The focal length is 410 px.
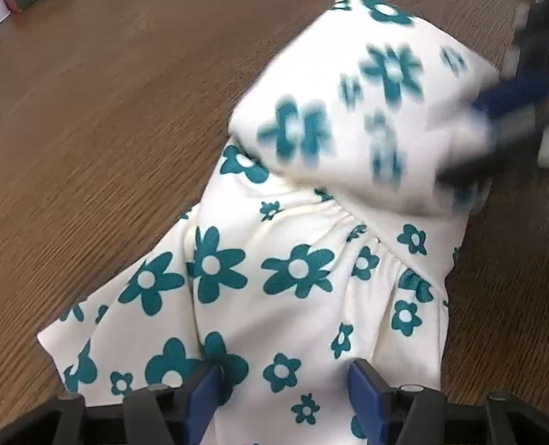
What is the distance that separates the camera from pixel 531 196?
0.668 feet

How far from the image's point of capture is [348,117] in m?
0.171

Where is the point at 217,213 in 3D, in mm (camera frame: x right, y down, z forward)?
(-24, -4, 171)

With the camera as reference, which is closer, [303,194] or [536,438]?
[536,438]

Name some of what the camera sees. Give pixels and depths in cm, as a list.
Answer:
- round wooden table (111, 108): 26.4 cm
- flower-print dress (287, 273): 15.9 cm

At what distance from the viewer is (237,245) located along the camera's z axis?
16.5cm

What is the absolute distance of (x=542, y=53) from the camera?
0.120 m

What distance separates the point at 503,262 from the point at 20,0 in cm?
60.5

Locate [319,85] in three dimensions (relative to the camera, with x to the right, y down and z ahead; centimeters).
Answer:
(2.0, -6.2, 17.6)

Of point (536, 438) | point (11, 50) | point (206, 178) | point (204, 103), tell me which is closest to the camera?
point (536, 438)

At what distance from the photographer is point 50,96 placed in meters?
0.287

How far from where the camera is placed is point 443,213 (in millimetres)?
171

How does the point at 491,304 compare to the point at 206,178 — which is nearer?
the point at 491,304

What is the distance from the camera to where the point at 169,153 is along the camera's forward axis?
23.3 centimetres

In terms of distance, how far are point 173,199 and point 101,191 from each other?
1.90 inches

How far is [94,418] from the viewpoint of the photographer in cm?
8.3

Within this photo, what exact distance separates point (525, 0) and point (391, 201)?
381 millimetres

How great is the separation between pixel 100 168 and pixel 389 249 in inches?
6.89
